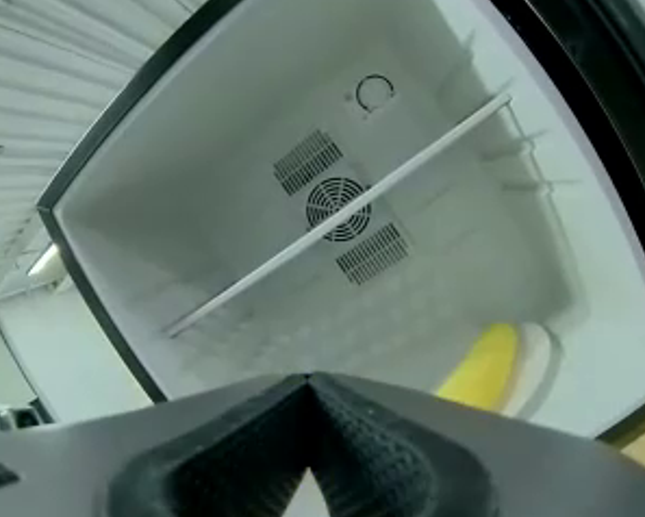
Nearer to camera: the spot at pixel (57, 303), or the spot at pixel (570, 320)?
the spot at pixel (570, 320)
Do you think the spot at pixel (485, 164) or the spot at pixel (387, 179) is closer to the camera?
the spot at pixel (387, 179)
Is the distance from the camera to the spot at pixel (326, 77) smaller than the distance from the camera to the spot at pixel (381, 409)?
nope
